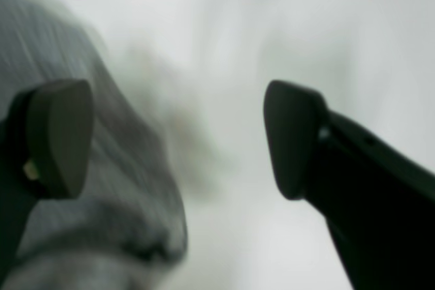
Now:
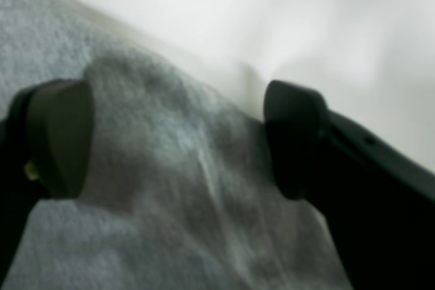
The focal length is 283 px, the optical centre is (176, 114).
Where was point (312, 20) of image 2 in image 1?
out of view
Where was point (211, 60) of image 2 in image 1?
out of view
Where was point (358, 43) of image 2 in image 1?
out of view
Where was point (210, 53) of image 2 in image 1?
out of view
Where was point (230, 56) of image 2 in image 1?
out of view
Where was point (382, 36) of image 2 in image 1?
out of view
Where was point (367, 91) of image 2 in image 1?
[155, 5]
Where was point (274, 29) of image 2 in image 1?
out of view
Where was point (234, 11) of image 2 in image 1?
out of view
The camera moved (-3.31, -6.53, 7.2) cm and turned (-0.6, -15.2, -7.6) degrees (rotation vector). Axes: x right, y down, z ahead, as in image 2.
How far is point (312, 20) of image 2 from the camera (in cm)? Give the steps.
Match in image 1: out of view, so can't triangulate
Depth ≈ 12.5 cm
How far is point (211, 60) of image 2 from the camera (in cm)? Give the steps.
Match in image 1: out of view, so can't triangulate
Depth ≈ 13.2 cm
